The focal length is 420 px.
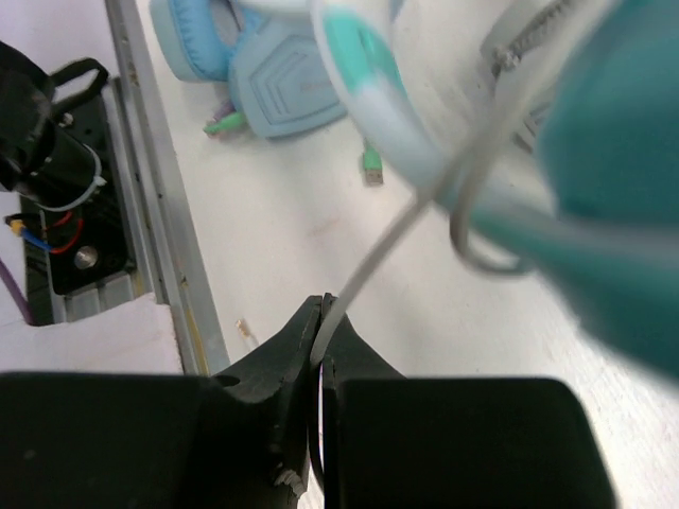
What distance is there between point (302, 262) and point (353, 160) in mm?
94

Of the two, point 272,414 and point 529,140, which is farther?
point 529,140

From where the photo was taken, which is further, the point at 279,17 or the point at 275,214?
the point at 275,214

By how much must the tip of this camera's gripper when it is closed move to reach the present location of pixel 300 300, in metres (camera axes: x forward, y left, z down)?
(0.161, 0.023, 0.013)

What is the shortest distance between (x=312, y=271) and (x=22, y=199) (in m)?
0.282

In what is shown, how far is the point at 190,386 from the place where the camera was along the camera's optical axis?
3.3cm

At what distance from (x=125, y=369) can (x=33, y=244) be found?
151 millimetres

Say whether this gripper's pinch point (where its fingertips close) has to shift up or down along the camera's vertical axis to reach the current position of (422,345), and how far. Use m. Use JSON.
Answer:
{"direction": "down", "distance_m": 0.042}

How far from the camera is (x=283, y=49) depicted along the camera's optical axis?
0.285 m

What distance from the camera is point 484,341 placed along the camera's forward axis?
0.926ft

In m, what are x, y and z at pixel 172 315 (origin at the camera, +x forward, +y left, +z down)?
(0.326, 0.132, 0.043)

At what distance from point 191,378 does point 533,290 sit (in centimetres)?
29.4

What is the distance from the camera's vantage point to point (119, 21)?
455mm

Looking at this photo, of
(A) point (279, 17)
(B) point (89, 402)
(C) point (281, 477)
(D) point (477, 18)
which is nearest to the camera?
(B) point (89, 402)

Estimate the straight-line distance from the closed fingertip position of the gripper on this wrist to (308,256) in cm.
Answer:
17.4

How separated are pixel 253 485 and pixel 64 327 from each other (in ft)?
1.163

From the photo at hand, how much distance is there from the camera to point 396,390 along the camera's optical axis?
1.31 inches

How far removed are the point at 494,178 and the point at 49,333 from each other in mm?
377

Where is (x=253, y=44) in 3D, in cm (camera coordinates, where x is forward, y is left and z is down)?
(28.9, 6.1, -15.2)

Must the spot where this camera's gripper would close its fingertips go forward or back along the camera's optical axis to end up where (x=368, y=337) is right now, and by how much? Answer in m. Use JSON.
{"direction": "forward", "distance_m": 0.146}

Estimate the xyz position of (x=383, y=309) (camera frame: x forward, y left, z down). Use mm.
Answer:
(300, -31, 35)

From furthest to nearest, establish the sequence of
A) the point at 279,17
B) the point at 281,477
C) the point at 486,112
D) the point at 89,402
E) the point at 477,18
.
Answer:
the point at 477,18 > the point at 486,112 > the point at 279,17 > the point at 281,477 > the point at 89,402

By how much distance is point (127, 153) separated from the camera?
0.388 meters

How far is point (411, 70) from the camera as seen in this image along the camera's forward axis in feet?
1.180

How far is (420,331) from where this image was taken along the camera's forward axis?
29.1cm

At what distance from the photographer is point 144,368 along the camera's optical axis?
1.023ft
